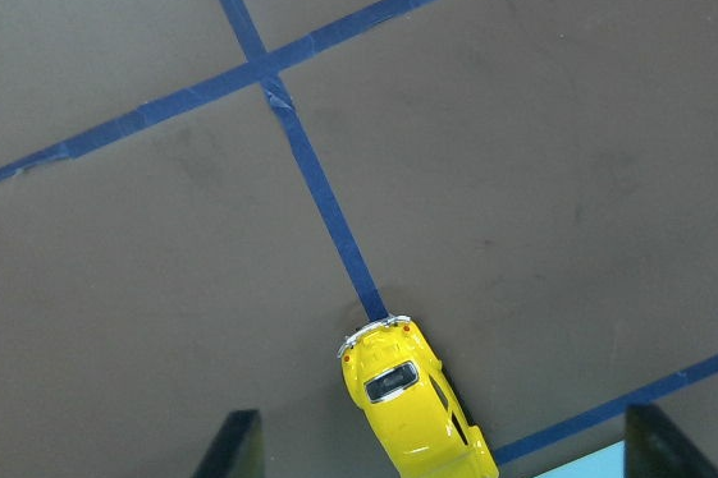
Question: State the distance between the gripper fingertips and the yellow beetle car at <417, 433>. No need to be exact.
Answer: Approximately 5in.

